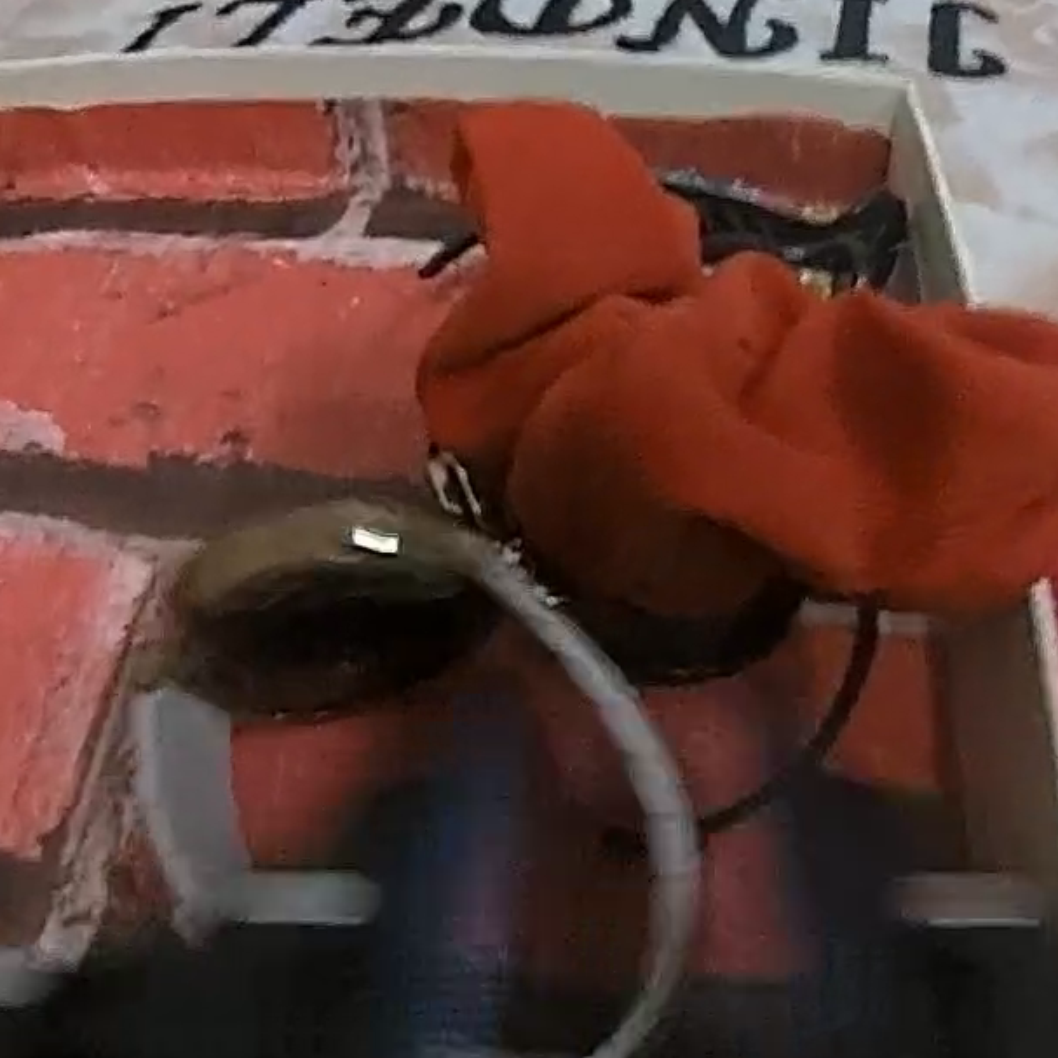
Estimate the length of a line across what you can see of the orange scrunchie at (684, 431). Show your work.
Physical span ≈ 7.7 cm
Edges: (465, 297), (1052, 560)
Span in the image = √((1052 − 465)² + (560 − 297)²) = 643 px
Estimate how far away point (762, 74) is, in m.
0.22
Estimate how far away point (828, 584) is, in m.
0.11
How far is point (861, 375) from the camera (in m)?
0.11
